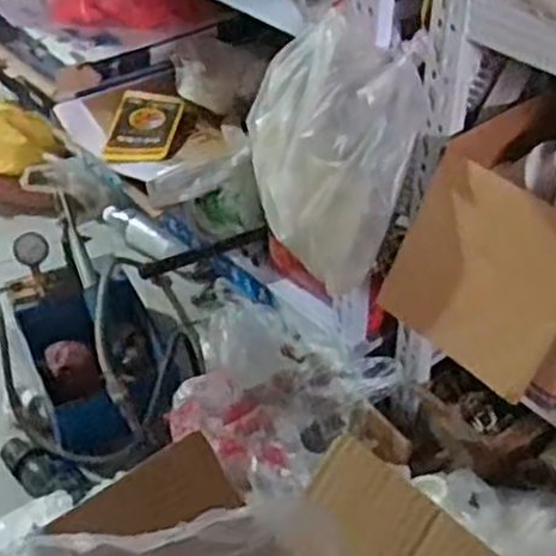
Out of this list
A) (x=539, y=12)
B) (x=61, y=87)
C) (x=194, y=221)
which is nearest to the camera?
(x=539, y=12)

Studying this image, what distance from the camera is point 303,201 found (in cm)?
92.1

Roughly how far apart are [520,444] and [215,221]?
23.92 inches

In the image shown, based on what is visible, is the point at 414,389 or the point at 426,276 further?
the point at 414,389

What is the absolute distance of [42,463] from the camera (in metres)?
1.167

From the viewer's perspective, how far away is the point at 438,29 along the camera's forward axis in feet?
2.780

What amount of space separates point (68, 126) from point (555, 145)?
957mm

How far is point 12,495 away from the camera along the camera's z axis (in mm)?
1156

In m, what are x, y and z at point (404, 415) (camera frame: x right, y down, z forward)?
(0.193, 0.207, 1.235)

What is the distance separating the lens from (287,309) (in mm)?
1278

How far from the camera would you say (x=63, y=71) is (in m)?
1.553

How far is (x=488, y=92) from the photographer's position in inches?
38.29

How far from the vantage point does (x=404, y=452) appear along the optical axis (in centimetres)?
109.9

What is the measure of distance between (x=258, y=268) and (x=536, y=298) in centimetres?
59.3

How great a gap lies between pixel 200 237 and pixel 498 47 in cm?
73.3

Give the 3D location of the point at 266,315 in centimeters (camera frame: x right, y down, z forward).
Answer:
(-1.8, 5.8, 130.8)

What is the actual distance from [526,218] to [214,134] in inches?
31.81

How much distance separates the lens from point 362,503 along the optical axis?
531mm

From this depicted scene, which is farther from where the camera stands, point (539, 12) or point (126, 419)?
point (126, 419)

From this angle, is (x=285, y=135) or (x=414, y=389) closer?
(x=285, y=135)

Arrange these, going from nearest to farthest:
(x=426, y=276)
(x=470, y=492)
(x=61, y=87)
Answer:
1. (x=426, y=276)
2. (x=470, y=492)
3. (x=61, y=87)

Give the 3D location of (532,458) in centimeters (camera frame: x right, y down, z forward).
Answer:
(36.9, 26.1, 117.0)

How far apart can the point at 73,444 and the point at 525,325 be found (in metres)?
0.664
